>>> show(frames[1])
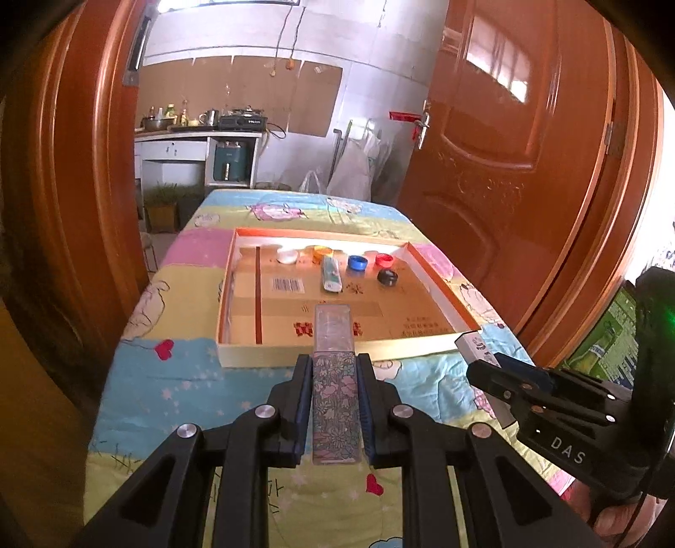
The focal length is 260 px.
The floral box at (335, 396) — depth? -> ~10.3 cm
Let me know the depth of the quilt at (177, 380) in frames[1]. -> ~18.8 cm
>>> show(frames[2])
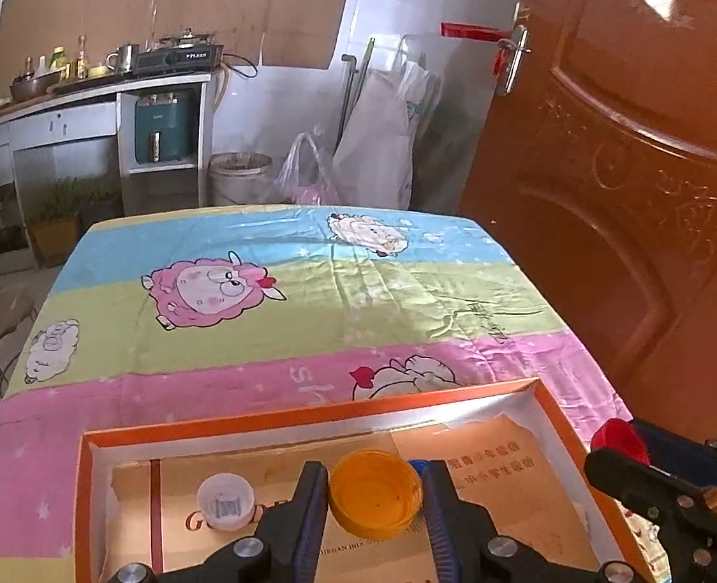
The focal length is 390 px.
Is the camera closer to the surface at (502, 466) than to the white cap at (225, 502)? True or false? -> False
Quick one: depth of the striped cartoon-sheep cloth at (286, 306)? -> ~32.9 cm
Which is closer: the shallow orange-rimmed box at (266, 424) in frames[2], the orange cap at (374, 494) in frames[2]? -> The orange cap
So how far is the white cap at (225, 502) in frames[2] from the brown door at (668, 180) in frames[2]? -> ~67.7 cm
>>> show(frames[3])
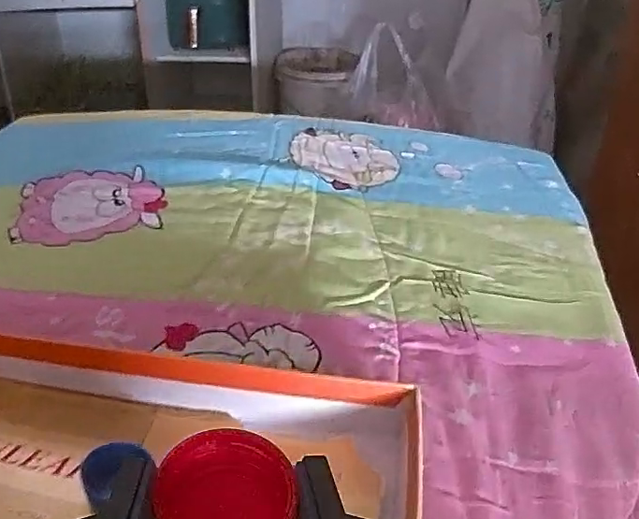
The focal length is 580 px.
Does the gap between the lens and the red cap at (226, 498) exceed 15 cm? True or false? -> False
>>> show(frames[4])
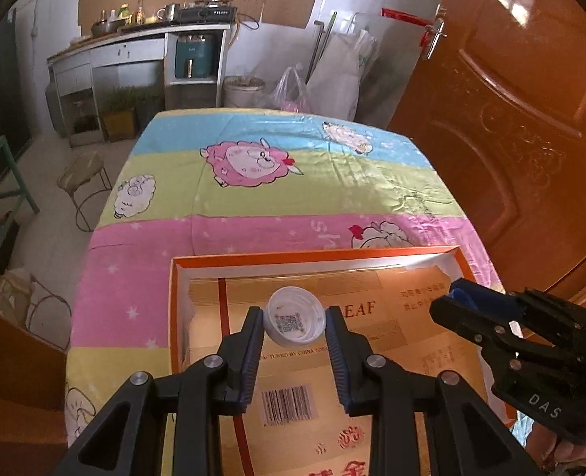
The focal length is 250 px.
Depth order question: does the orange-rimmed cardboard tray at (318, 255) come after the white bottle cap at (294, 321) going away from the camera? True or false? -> True
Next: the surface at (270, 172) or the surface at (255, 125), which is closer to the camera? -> The surface at (270, 172)
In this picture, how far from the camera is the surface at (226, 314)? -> ~18.4 cm
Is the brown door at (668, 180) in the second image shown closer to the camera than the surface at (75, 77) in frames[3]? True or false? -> True
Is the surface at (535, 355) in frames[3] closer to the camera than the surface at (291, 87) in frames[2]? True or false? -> True
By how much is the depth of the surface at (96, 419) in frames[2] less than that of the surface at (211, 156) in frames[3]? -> 24.4 cm
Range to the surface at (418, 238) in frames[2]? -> ~47.8 cm
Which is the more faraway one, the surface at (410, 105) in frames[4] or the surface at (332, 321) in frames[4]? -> The surface at (410, 105) in frames[4]
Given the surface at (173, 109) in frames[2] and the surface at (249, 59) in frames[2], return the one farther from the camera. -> The surface at (249, 59) in frames[2]
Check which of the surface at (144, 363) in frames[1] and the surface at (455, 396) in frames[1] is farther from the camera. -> The surface at (455, 396) in frames[1]
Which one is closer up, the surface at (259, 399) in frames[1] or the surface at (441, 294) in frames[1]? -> The surface at (259, 399) in frames[1]
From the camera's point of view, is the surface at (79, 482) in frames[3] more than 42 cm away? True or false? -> False
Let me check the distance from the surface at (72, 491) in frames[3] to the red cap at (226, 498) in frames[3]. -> ~13.1 cm
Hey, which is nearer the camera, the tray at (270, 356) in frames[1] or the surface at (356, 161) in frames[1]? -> The tray at (270, 356) in frames[1]
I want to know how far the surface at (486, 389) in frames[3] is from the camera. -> ~27.1 cm
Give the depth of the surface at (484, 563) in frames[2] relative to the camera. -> ~6.1 cm
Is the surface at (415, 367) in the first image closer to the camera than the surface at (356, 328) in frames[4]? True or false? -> False
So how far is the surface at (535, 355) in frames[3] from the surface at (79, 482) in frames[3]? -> ~23.4 cm
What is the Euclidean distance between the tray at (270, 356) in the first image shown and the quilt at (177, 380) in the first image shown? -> ~8.9 cm
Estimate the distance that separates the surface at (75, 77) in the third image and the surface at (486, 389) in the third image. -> ~191.4 cm
